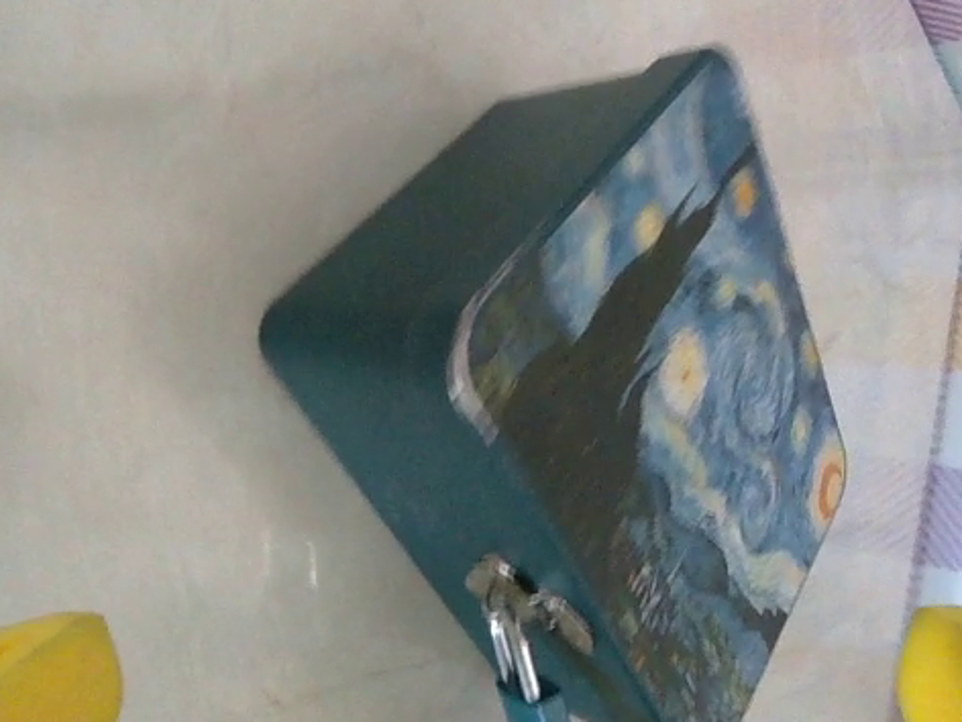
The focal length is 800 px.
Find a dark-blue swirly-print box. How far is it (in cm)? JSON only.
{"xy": [555, 357], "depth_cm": 16.8}
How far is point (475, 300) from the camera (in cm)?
15.1
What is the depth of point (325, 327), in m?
0.178
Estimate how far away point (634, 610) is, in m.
0.198
